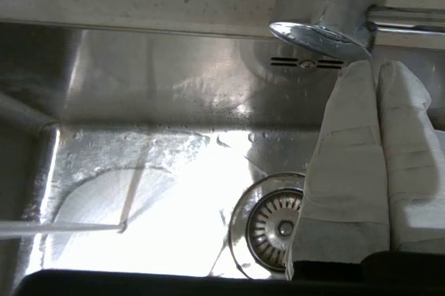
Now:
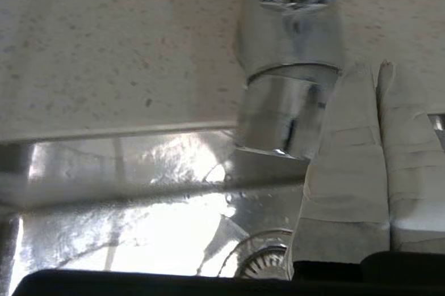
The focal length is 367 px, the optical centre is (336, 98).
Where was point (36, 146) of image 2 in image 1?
[79, 34]
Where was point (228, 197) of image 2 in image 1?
[251, 135]
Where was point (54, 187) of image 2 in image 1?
[90, 97]
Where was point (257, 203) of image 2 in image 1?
[278, 145]
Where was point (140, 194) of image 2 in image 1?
[168, 120]
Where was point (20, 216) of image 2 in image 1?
[57, 127]
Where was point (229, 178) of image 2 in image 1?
[254, 113]
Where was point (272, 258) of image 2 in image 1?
[289, 201]
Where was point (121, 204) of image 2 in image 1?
[149, 128]
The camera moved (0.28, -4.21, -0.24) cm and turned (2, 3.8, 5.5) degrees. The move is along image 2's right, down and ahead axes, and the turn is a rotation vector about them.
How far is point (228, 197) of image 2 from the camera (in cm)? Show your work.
Match in image 1: (251, 135)
Lens distortion: small
Corrected for the turn = (251, 135) rotated by (-2, -3.8, -5.5) degrees = (229, 158)
Parallax in y = 158 - 197 = -39 px
Pixels from centre = 158 - 98 = 60 px
Depth = (focal length * move down - pixels from centre * move ahead) / parallax = (367 * (-4.21) - 60 * (-0.24)) / (-39) = (-1545.07 - (-14.4)) / (-39) = -1530.67 / (-39) = 39.2 cm
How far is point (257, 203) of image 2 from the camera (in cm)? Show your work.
Match in image 1: (278, 145)
Lens distortion: small
Corrected for the turn = (278, 145) rotated by (-2, -3.8, -5.5) degrees = (258, 165)
Parallax in y = 165 - 203 = -38 px
Pixels from centre = 165 - 98 = 67 px
Depth = (focal length * move down - pixels from centre * move ahead) / parallax = (367 * (-4.21) - 67 * (-0.24)) / (-38) = (-1545.07 - (-16.08)) / (-38) = -1528.99 / (-38) = 40.2 cm
